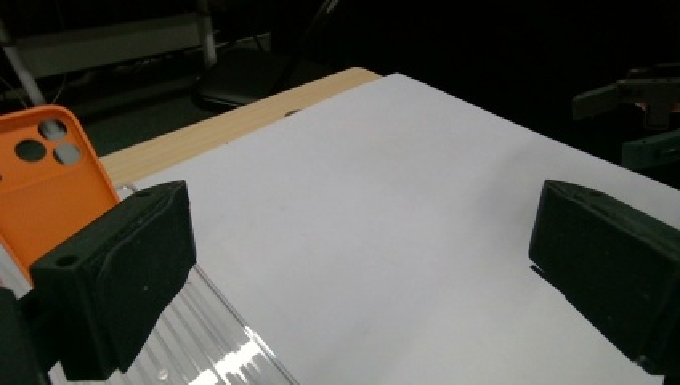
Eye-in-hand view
- I need to know: is the spot at <443, 332> over 200 millimetres from the camera?
- yes
- is the spot at <379, 236> further away than 700 millimetres from cam
- no
- From the camera, how far is the spot at <631, 82>?
- 326 millimetres
- Distance of the spot at <582, 361> from the lens?
- 289 millimetres
- What's the camera depth reading for the spot at <262, 254>?
- 338 millimetres
- Tell me the distance between the camera and the spot at <214, 166>.
- 427 millimetres
- What's the distance to the spot at <420, 145> from the camera position?
- 506 millimetres
- how far is it the spot at <443, 332> to the spot at <631, 82>
- 293 millimetres
